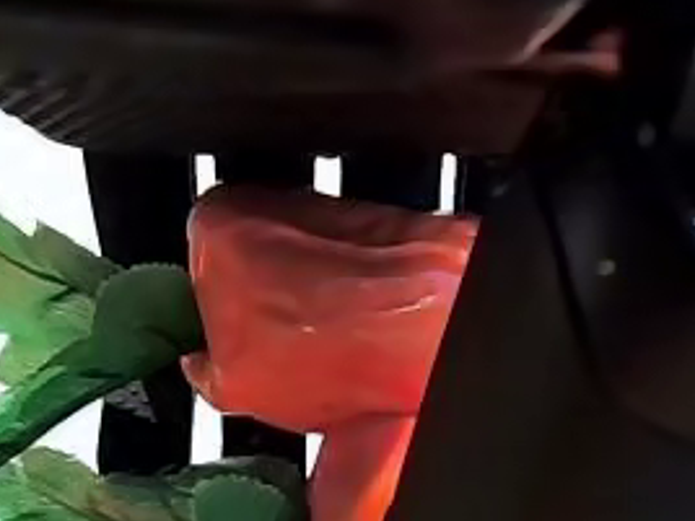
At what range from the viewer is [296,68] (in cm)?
6.5

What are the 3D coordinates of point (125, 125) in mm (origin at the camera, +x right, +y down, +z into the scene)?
(-22, -13, 81)

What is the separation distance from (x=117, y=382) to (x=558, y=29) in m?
0.076

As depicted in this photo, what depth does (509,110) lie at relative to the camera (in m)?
0.070

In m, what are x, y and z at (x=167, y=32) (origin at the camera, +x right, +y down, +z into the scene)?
(-0.014, -0.017, 0.063)

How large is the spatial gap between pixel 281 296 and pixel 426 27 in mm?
45

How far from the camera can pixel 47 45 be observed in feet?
0.212

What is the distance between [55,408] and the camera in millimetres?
110

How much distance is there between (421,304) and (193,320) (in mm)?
33

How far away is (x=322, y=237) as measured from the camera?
0.097 meters

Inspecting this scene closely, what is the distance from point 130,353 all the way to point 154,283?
0.011 metres

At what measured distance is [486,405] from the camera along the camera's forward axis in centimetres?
6.4

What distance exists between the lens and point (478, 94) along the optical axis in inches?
2.64

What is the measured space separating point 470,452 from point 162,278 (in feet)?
0.188

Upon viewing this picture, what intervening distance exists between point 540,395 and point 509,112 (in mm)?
25

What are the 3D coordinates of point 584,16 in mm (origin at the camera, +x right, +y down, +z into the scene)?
(17, -17, 60)

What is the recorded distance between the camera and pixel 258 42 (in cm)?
6.3

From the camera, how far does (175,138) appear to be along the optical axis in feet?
0.278
